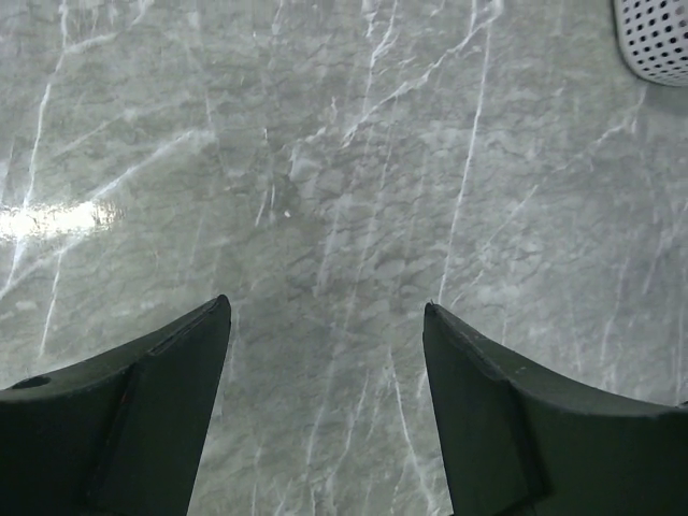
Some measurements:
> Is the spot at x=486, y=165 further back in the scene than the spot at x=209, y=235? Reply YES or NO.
YES.
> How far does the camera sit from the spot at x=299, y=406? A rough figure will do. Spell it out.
Two hundred eighty-eight millimetres.
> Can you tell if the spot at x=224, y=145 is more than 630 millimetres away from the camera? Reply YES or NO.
NO.
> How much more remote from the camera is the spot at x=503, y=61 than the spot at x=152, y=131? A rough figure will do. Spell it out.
One hundred twenty-five millimetres.
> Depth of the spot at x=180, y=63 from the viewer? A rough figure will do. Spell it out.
Two hundred sixty millimetres.
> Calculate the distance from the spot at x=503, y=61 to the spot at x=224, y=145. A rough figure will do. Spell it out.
Two hundred sixty-eight millimetres.
